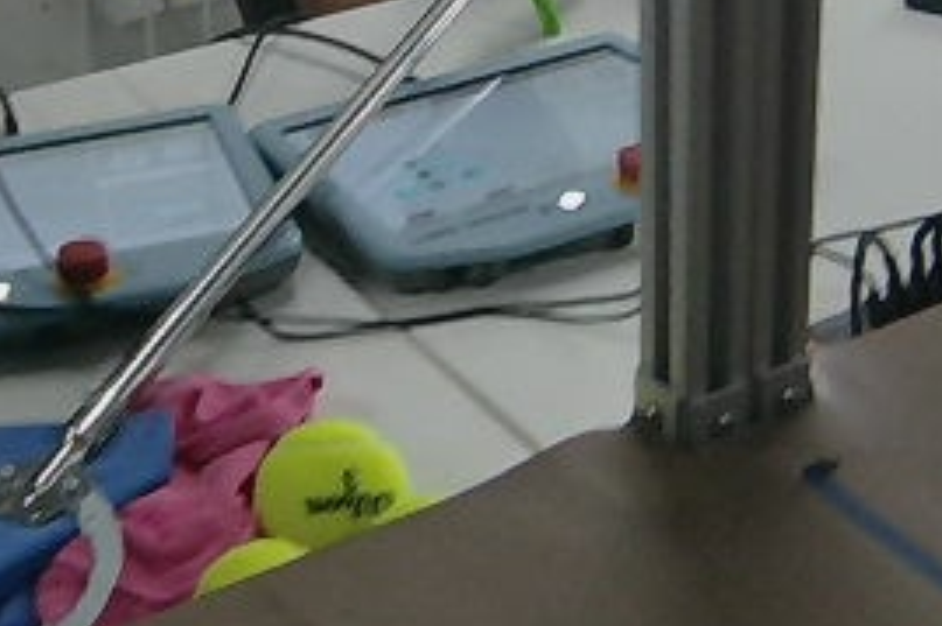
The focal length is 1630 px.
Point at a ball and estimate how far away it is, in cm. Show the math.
Location: (334, 480)
Endpoints: (253, 504), (396, 457)
Span in the image = sqrt((396 - 253)**2 + (504 - 457)**2) = 151 px
Physical span ~ 6.6 cm
Depth = focal length * physical span / span in the image = 1630 * 6.6 / 151 = 71.2 cm
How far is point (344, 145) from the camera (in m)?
0.976
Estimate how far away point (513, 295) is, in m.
0.923
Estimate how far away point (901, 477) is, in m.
0.604
